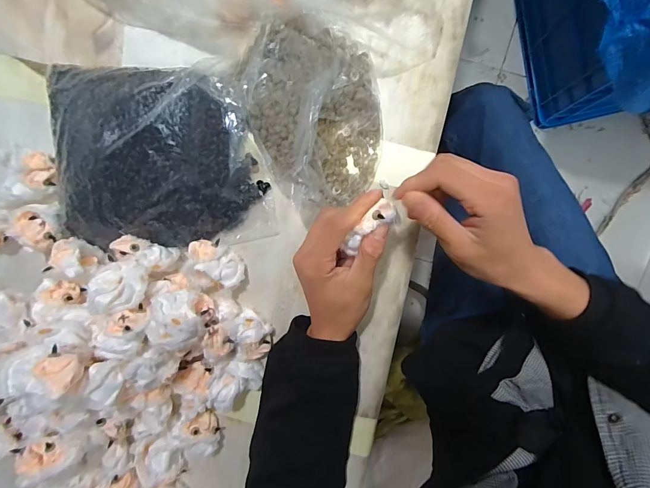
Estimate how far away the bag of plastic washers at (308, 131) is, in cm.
34.0
